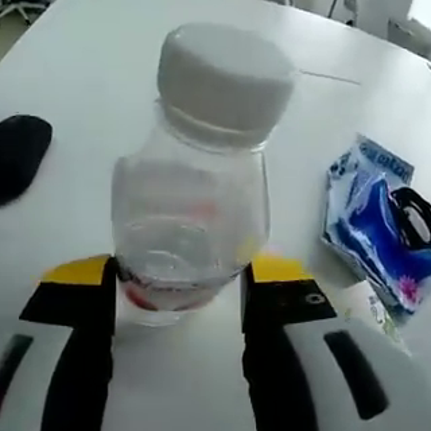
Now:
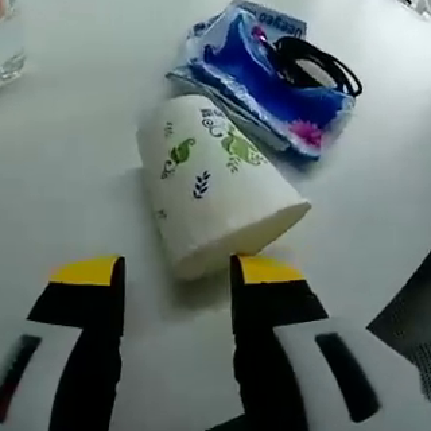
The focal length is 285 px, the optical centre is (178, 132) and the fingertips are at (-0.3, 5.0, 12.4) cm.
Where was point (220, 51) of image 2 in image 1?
[361, 212]
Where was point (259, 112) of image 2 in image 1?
[383, 274]
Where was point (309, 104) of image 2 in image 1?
[415, 264]
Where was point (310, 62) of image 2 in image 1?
[413, 210]
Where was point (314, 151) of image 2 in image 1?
[411, 306]
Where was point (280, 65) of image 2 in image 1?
[400, 224]
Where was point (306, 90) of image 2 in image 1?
[416, 253]
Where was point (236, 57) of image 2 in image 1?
[371, 217]
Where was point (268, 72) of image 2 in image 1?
[394, 235]
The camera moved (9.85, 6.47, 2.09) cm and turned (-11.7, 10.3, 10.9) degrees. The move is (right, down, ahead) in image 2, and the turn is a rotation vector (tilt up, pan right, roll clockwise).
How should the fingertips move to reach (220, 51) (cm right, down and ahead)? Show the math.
In image 1: (361, 212)
Lens distortion: too large to triangulate
Estimated depth: about 22.8 cm
Right of the camera: about 3.4 cm
Down from the camera: about -6.7 cm
From the fingertips = (right, down, depth) - fingertips = (3.4, -6.7, 22.8) - (-0.3, 5.0, 12.4) = (3.7, -11.7, 10.4) cm
Would closing now pinch that exact spot? no
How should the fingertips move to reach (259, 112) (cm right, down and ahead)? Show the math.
In image 1: (383, 274)
Lens distortion: too large to triangulate
Estimated depth: about 20.4 cm
Right of the camera = (x - centre x) * depth / focal length = (259 - 178) * 20.4 / 285 = 5.8 cm
Down from the camera = (y - centre y) * depth / focal length = (112 - 132) * 20.4 / 285 = -1.4 cm
From the fingertips = (right, down, depth) - fingertips = (5.8, -1.4, 20.4) - (-0.3, 5.0, 12.4) = (6.1, -6.4, 8.0) cm
Would closing now pinch that exact spot? no
